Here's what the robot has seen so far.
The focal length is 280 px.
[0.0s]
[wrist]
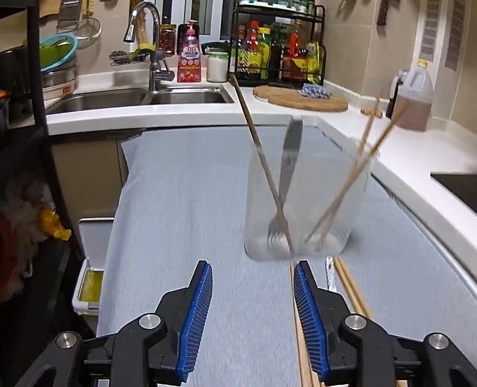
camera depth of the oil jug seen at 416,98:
75.4 cm
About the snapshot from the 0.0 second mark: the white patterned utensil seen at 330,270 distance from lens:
34.4 cm
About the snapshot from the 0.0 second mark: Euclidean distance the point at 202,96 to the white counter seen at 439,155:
89.2 cm
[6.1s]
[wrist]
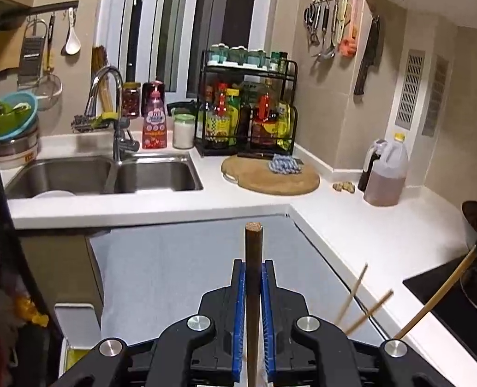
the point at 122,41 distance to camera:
108.1 cm
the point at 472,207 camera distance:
51.3 cm
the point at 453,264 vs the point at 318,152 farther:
the point at 318,152
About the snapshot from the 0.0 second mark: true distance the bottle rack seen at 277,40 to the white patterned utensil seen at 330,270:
110.9 cm
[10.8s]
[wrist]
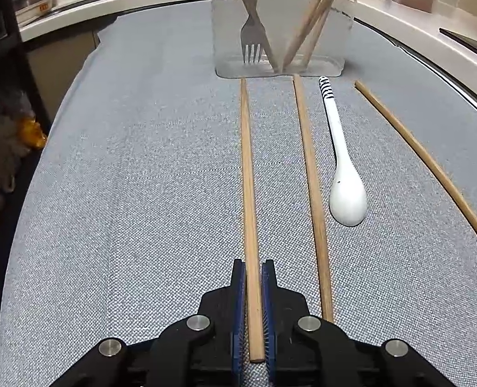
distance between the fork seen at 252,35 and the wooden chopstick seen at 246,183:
16.4 cm
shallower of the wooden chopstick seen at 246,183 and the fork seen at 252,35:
the wooden chopstick
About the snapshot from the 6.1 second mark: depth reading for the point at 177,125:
114.5 cm
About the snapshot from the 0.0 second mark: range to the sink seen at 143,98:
99.4 cm
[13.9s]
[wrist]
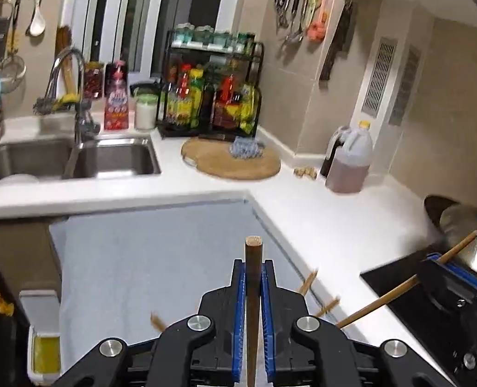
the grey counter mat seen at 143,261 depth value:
57.4 cm
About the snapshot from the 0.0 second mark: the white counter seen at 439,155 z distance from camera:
62.4 cm
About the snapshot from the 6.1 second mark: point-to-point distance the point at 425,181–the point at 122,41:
143.0 cm
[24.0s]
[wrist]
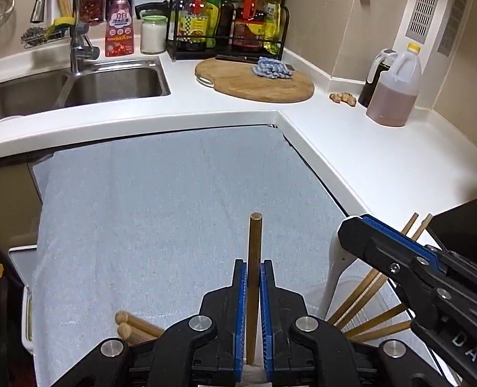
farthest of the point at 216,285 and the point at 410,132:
the point at 410,132
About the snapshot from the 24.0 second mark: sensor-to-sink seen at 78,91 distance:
74.0 cm
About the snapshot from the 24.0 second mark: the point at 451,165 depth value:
60.6 cm
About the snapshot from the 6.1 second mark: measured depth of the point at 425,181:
94.1 cm
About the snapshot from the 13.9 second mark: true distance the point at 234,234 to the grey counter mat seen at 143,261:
23.7 cm
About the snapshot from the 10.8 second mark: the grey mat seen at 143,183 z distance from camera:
17.1 cm
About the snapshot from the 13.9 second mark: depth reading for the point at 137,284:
51.9 cm
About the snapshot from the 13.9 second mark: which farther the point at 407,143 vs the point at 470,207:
the point at 407,143
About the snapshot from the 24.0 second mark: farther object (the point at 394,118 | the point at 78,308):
the point at 394,118
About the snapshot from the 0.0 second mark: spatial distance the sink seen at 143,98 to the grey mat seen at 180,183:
64.4 cm
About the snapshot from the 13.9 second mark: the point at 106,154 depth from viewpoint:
99.2 cm
